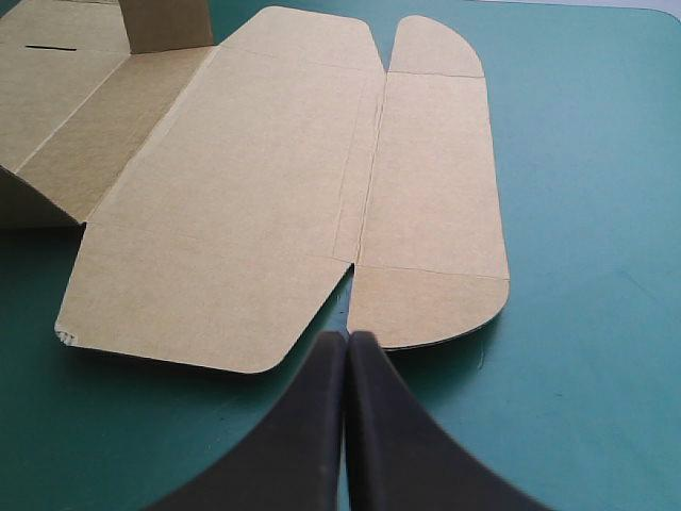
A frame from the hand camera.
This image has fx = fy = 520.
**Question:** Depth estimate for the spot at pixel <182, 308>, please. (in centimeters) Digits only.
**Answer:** 24.9

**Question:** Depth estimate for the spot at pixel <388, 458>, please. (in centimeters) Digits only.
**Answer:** 7.1

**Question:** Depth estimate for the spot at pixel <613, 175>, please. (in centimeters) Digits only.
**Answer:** 32.6

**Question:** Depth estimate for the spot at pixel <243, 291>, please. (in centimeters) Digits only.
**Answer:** 25.6

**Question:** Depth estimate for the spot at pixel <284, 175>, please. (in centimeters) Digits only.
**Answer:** 31.7

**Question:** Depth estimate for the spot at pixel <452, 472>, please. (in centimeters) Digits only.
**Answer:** 6.8

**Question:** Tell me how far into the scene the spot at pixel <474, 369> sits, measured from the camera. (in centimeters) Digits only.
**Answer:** 23.7

